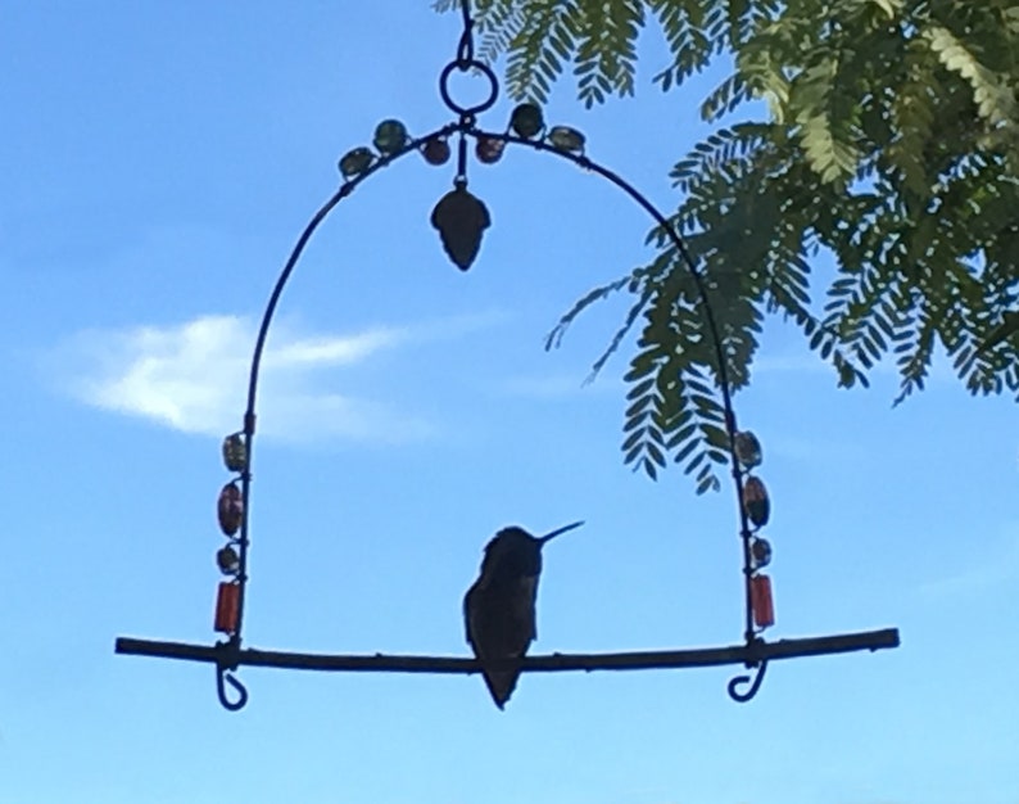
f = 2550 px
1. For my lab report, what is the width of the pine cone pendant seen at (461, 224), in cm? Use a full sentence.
In reality, the pine cone pendant seen at (461, 224) is 2.6 cm wide.
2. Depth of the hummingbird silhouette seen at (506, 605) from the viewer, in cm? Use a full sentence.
The estimated depth of the hummingbird silhouette seen at (506, 605) from the camera is 114.9 cm.
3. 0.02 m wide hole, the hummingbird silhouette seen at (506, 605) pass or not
no
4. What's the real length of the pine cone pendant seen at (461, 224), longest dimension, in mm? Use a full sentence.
A ruler laid along the pine cone pendant seen at (461, 224) would read about 41 mm.
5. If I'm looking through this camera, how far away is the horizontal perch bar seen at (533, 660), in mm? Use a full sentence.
The horizontal perch bar seen at (533, 660) lies at roughly 1135 mm from the camera.
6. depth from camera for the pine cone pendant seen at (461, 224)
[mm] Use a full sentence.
In this image, the depth of the pine cone pendant seen at (461, 224) is roughly 1169 mm.
